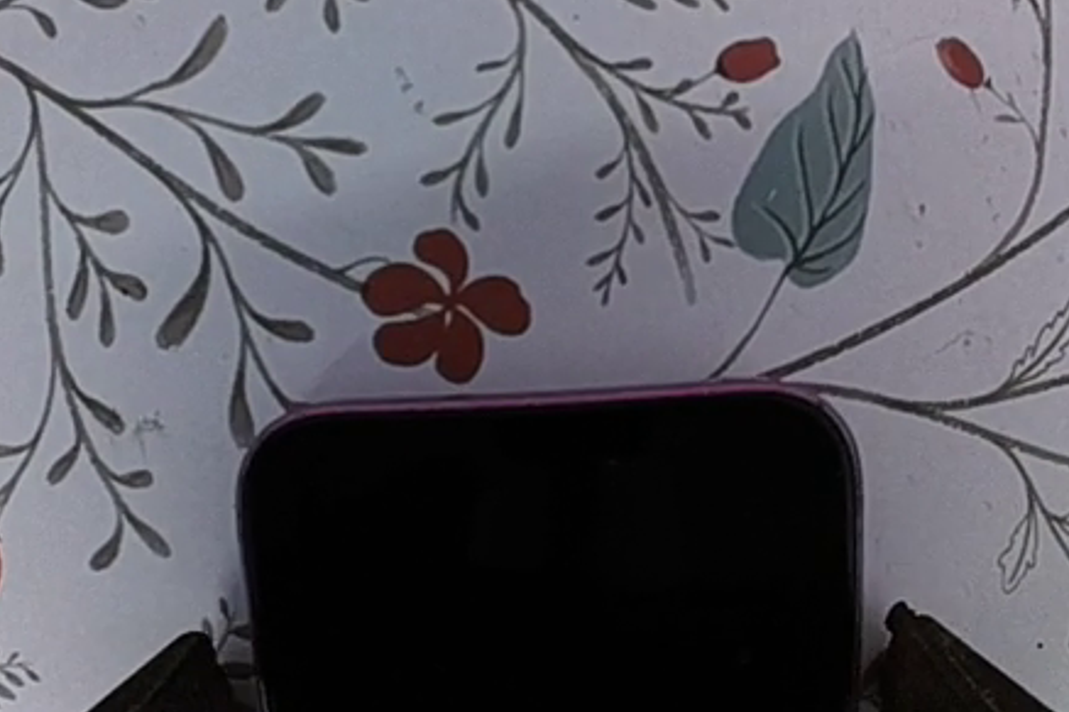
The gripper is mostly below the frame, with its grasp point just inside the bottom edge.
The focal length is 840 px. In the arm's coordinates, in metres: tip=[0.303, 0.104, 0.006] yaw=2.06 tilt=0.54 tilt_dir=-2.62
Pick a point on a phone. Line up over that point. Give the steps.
Phone: pixel (554, 620)
Where the gripper would land: (554, 681)
Gap right in the image ≈ 0.000 m
Gap up in the image ≈ 0.011 m
Image right, in the arm's axes = (cos(yaw), sin(yaw)) = (cos(2.06), sin(2.06)) = (-0.470, 0.883)
Image up, in the arm's axes = (-sin(yaw), cos(yaw)) = (-0.883, -0.470)
Move = gap right · image right + gap up · image up = 0.000 · (-0.470, 0.883) + 0.011 · (-0.883, -0.470) = (-0.010, -0.005) m
Goal = tip + move = (0.303, 0.104) + (-0.010, -0.005) = (0.293, 0.099) m
Length of the move = √((-0.010)² + (-0.005)²) = 0.011 m
Lined up before moving (within 0.02 m)? 0.011 < 0.02, so yes
